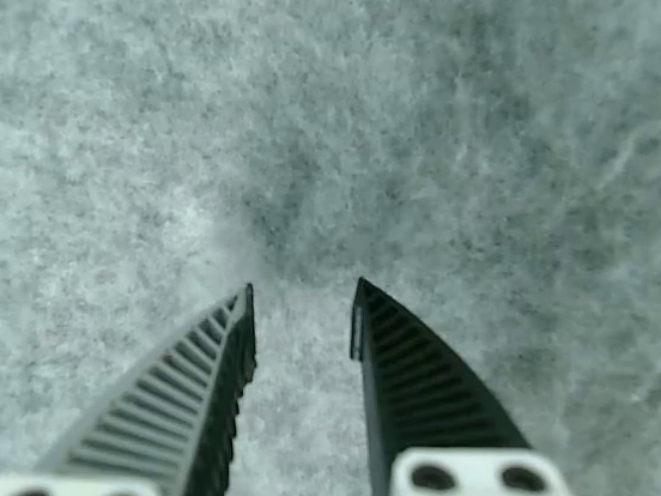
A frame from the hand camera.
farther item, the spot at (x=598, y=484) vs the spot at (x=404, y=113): the spot at (x=598, y=484)
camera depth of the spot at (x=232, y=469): 14.0 cm
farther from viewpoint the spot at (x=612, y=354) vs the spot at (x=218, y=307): the spot at (x=612, y=354)
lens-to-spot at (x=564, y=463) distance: 14.6 cm
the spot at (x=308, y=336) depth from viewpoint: 12.9 cm
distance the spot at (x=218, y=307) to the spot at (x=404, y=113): 5.6 cm
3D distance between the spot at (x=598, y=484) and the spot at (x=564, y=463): 1.1 cm
